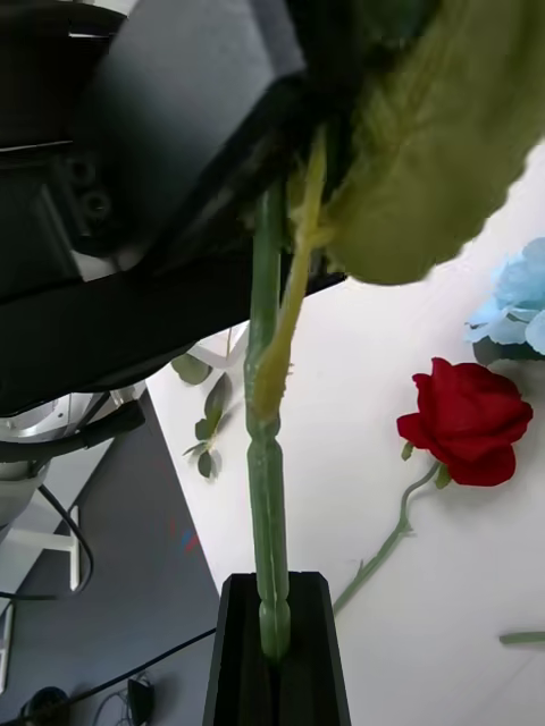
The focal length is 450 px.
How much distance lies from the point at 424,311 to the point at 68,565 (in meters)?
2.900

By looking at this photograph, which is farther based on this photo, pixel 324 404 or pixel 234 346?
pixel 234 346

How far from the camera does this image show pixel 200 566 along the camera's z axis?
1.718 metres

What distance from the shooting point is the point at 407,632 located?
34.1 centimetres

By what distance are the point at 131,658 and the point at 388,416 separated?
78.11 inches

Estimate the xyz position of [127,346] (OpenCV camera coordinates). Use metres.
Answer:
(-0.028, -0.004, 0.091)

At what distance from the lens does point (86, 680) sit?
2054 millimetres

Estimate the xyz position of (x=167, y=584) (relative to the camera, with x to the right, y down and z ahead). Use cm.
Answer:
(-41.2, 91.6, 184.1)

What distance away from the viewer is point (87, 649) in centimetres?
214.4

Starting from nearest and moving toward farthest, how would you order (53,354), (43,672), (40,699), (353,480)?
(53,354)
(353,480)
(40,699)
(43,672)

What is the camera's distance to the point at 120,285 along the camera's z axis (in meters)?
0.086

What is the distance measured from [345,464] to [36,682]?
290.8 cm

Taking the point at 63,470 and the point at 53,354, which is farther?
the point at 63,470

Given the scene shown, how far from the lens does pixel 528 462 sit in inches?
12.54

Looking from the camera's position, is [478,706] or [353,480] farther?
[353,480]

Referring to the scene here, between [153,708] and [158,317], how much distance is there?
6.744ft

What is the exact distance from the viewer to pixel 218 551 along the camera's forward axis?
0.547 meters

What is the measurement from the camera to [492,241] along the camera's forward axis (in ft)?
1.335

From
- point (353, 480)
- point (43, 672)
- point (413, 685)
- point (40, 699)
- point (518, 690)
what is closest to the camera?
point (518, 690)

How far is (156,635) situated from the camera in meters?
1.779

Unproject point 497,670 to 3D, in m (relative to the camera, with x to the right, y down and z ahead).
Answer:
(0.151, 0.201, 0.289)

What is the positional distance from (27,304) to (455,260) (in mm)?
428

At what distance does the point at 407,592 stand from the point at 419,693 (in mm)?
66
